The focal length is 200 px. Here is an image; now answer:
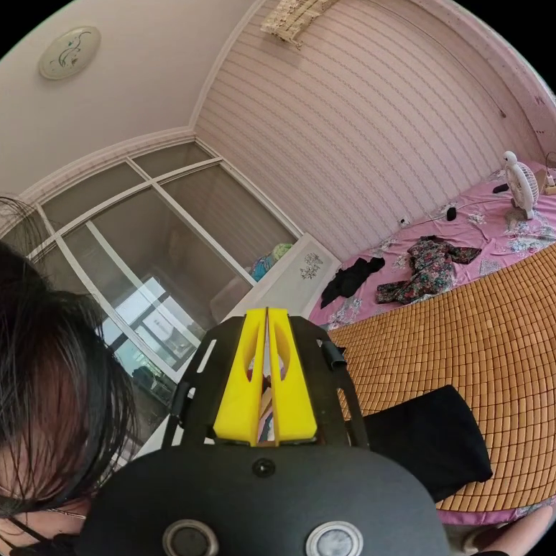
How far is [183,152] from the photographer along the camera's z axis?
1.92 m

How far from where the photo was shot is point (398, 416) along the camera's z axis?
47.7 centimetres

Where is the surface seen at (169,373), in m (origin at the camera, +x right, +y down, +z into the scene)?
(-0.651, 0.555, 0.999)

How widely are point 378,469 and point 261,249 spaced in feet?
6.65

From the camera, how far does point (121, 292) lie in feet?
3.37

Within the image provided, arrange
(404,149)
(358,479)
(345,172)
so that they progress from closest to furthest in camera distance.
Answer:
(358,479) < (404,149) < (345,172)

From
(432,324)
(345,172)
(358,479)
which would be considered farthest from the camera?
(345,172)

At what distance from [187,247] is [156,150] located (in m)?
1.29

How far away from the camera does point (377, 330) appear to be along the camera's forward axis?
3.100 ft

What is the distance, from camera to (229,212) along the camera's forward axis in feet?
6.45

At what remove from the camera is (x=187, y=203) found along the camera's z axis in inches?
66.20

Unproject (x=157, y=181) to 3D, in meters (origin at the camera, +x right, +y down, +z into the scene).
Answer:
(-1.034, -0.891, 1.503)

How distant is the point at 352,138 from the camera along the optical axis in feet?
4.83

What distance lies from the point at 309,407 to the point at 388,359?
872 mm

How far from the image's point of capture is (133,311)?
104.0cm

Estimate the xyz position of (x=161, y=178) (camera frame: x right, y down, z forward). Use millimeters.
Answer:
(-1021, -932, 1536)

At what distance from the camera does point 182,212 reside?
1.51m

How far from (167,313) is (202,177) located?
4.899ft

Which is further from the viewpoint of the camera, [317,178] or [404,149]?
[317,178]

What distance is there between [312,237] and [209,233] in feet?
3.60

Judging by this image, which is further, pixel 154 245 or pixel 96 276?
pixel 154 245

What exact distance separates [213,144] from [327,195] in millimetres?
1462
